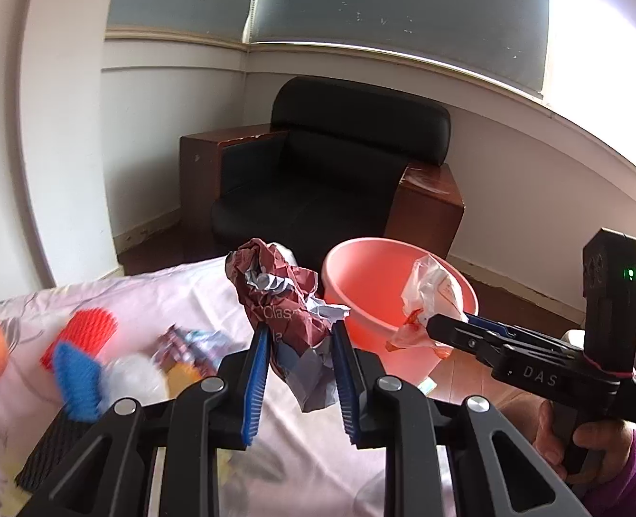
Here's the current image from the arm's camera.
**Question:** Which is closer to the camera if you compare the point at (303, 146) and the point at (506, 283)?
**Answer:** The point at (303, 146).

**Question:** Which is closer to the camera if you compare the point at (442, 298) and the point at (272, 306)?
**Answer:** The point at (272, 306).

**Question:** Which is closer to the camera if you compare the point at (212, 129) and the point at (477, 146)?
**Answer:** The point at (477, 146).

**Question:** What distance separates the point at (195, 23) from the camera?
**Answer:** About 950 millimetres.

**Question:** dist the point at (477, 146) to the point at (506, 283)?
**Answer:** About 753 millimetres.

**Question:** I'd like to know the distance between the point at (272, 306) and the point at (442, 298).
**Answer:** About 140 millimetres.

